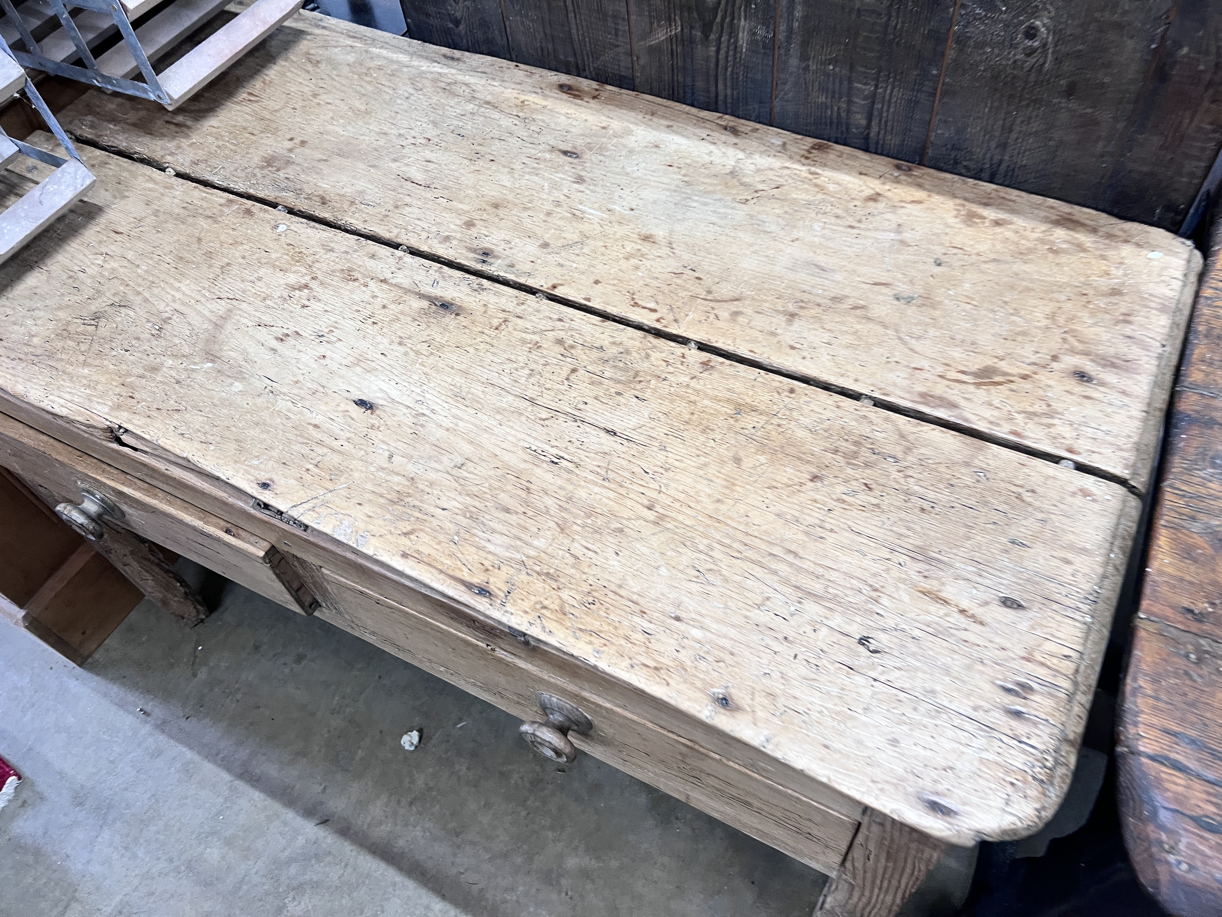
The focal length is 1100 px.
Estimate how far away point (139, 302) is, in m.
1.023
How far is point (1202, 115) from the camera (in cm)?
92.3
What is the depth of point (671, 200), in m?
1.045
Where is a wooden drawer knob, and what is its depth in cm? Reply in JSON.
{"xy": [556, 729], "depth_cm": 96.4}
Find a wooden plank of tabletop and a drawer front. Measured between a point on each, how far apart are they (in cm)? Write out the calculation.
Wooden plank of tabletop: pixel (703, 227), depth ≈ 102.0 cm
Drawer front: pixel (607, 730), depth ≈ 94.5 cm
Offset in the image plane ≈ 45.7 cm
Depth offset = 102.0 - 94.5 = 7.5 cm
Straight-line distance = sqrt(offset in the image plane^2 + depth offset^2) = sqrt(45.7^2 + 7.5^2) = 46.3 cm
